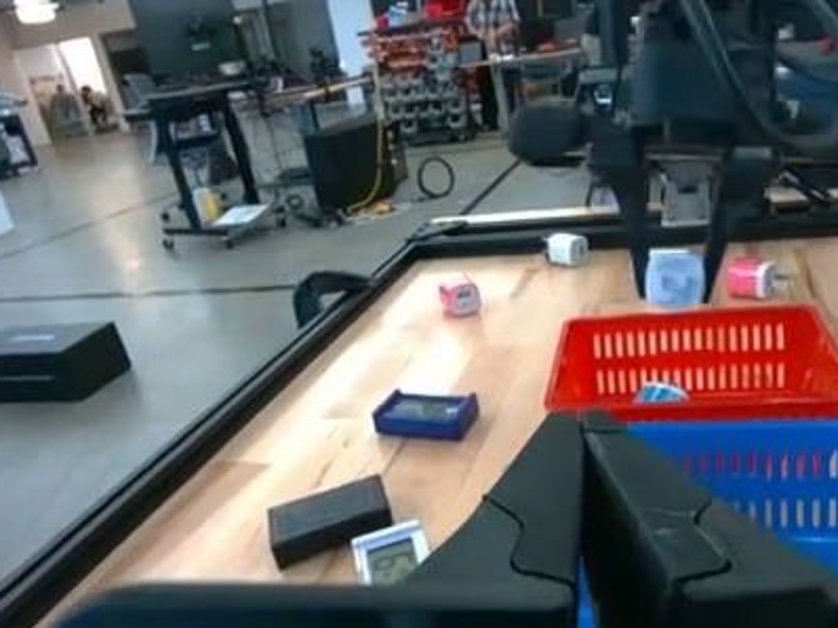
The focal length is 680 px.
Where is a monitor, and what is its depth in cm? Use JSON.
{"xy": [184, 20], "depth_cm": 345.0}
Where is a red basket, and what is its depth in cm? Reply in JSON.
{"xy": [754, 361], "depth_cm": 42.9}
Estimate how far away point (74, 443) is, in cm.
220.8
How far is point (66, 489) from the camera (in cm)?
196.7
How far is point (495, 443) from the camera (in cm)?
42.8
